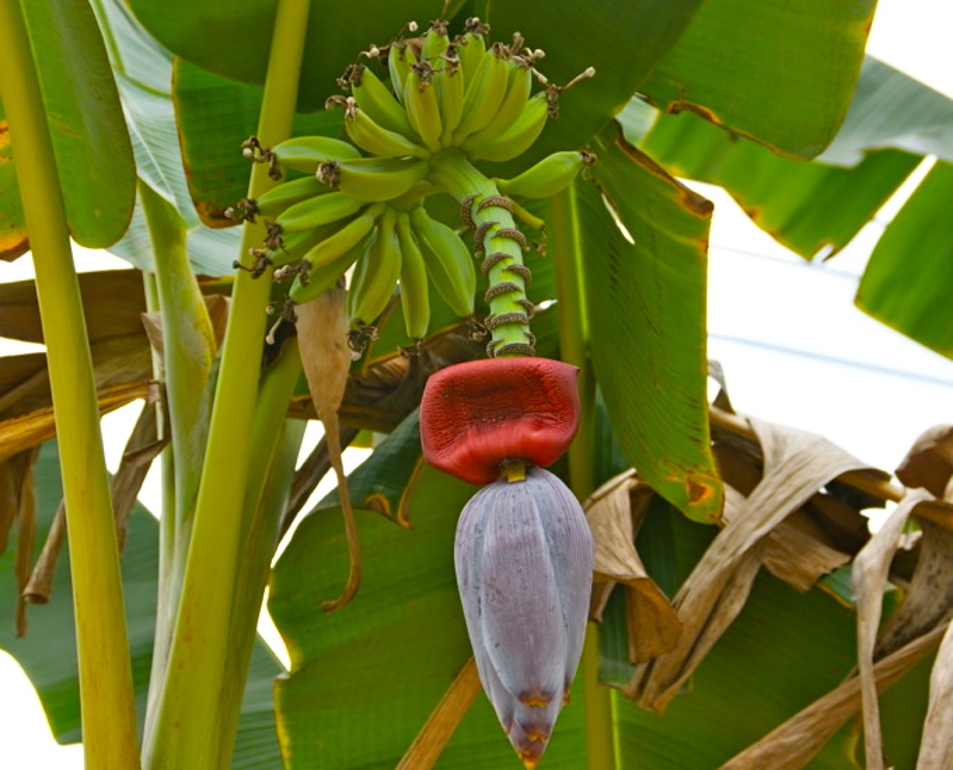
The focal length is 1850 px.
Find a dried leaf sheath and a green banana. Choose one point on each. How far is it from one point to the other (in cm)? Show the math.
Dried leaf sheath: pixel (330, 396), depth ≈ 164.3 cm
Green banana: pixel (412, 281), depth ≈ 161.9 cm
Gap in the image plane ≈ 12.5 cm
Depth gap = 164.3 - 161.9 = 2.4 cm
Straight-line distance = sqrt(gap in the image plane^2 + depth gap^2) = sqrt(12.5^2 + 2.4^2) = 12.7 cm
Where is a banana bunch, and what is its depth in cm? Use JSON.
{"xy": [405, 173], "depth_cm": 155.9}
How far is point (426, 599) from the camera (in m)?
2.071
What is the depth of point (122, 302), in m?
2.118
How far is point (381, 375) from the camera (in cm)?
212.6
